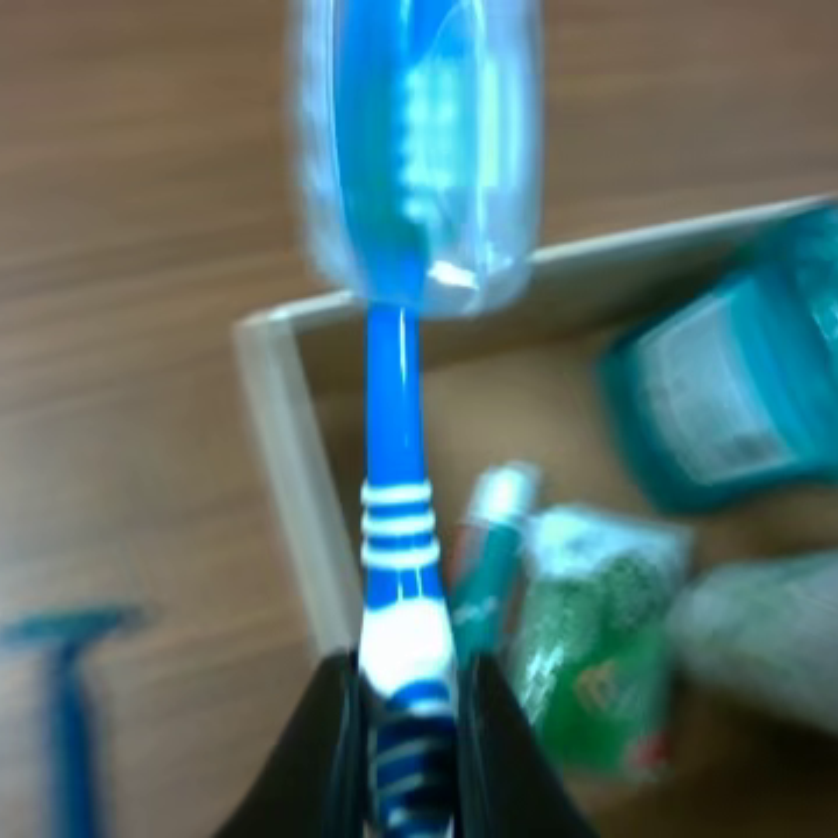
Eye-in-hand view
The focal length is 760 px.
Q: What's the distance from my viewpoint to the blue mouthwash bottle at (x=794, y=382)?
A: about 21.4 centimetres
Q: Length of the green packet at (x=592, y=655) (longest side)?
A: about 9.2 centimetres
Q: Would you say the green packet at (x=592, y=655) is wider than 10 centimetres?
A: no
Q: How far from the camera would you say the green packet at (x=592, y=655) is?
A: about 26.9 centimetres
